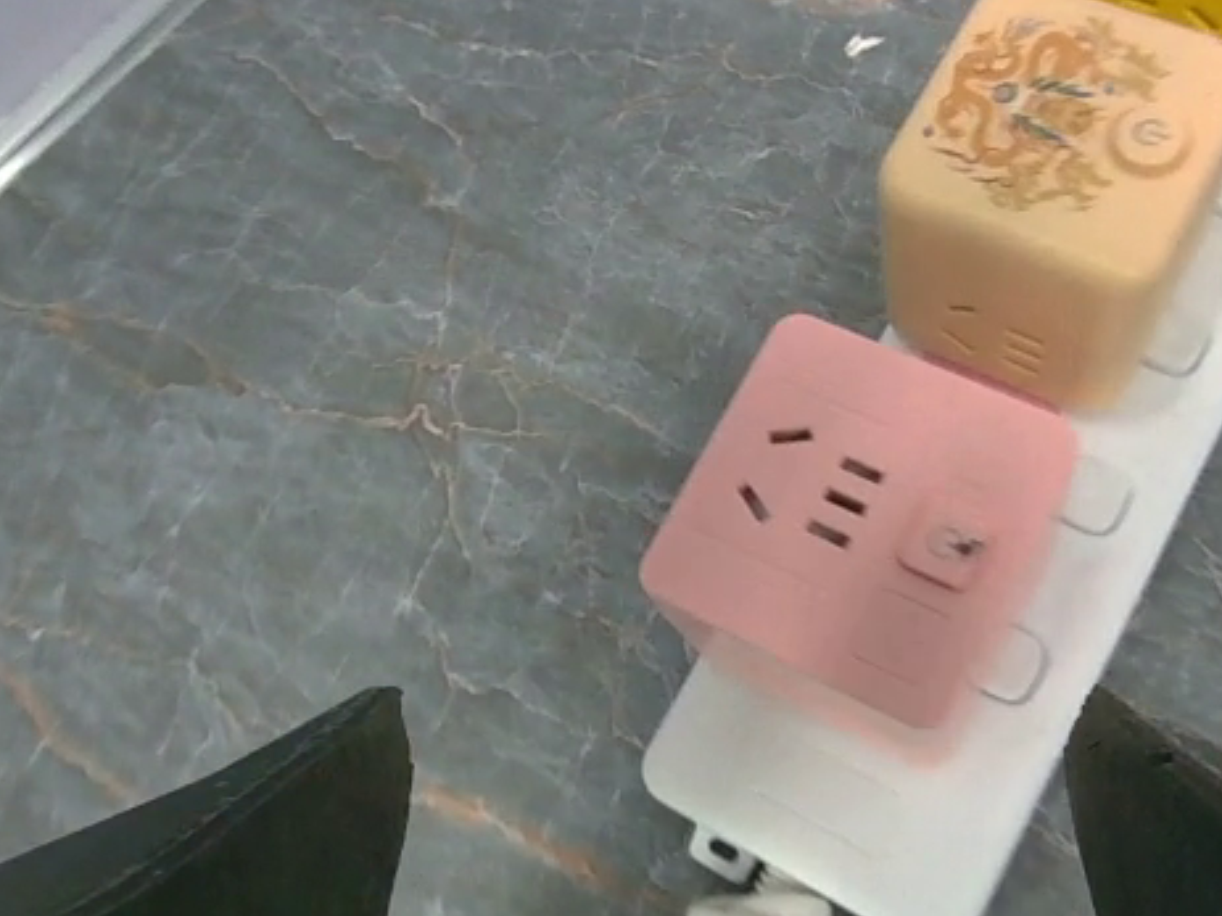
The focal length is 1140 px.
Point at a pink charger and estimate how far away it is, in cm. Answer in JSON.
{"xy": [851, 545], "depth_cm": 19.3}
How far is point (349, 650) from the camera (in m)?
0.30
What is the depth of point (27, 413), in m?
0.33
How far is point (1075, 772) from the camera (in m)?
0.15
